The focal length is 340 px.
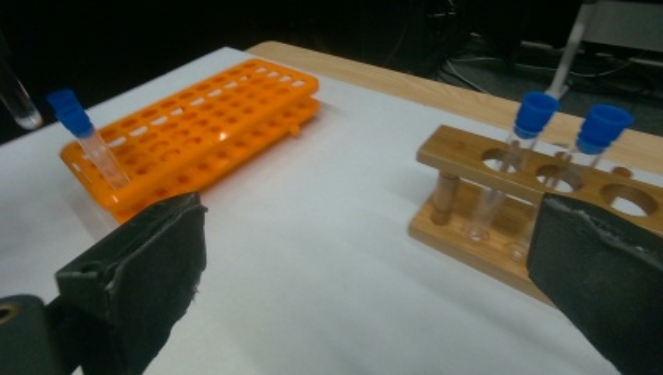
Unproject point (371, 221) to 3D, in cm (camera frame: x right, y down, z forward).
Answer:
(3.4, 2.8, 28.3)

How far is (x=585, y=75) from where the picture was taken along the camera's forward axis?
5.163ft

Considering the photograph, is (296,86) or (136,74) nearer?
(296,86)

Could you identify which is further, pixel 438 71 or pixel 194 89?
pixel 438 71

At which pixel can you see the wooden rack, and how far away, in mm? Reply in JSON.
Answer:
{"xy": [469, 167], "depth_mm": 193}

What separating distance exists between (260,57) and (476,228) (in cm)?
51.4

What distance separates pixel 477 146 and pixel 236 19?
4.615 ft

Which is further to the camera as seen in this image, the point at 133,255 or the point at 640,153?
the point at 640,153

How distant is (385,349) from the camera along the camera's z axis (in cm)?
20.7

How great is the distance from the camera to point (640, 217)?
15.7cm

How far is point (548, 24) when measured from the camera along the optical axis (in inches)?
69.70

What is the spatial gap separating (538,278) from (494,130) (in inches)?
12.30

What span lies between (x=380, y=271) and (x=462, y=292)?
2.23 inches

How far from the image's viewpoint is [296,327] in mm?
223

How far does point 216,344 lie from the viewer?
0.722 ft

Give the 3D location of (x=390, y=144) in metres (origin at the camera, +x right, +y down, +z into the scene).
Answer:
(0.062, -0.044, 0.356)

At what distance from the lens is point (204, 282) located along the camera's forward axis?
10.07 inches

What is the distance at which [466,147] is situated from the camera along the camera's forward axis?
8.13 inches
